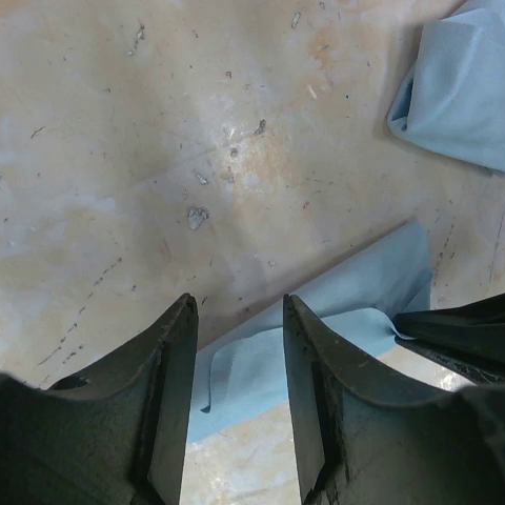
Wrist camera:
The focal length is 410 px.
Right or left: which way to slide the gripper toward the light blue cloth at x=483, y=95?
Easy: right.
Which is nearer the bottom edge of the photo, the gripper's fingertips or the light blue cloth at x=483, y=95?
The gripper's fingertips are nearer the bottom of the photo than the light blue cloth at x=483, y=95.
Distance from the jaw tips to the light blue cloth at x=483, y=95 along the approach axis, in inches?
3.2in in the pointing direction.
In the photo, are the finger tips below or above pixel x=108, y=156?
The finger tips appear below pixel x=108, y=156 in the photo.
